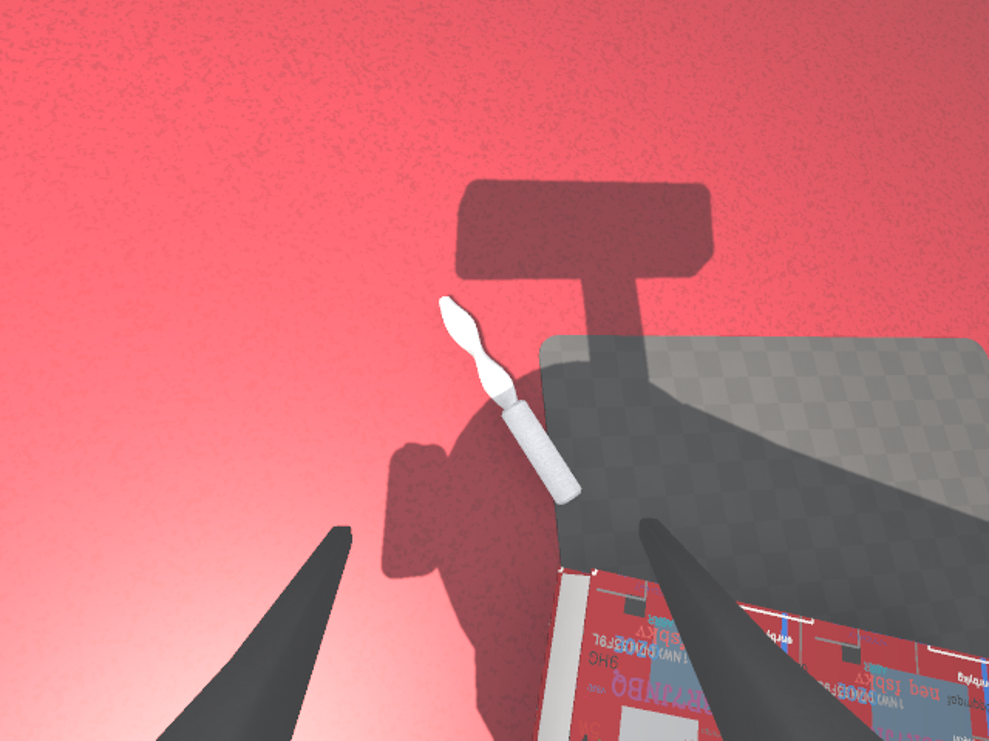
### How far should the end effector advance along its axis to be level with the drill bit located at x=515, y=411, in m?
That'd be 0.074m.

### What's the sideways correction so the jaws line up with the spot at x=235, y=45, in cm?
Estimate: 10.7cm left.

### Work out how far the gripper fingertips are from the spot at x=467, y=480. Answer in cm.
The gap is 7.1cm.

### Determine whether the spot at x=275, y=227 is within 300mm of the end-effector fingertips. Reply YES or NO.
YES.

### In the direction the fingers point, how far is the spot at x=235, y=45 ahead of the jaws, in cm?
About 15.8cm, forward only.

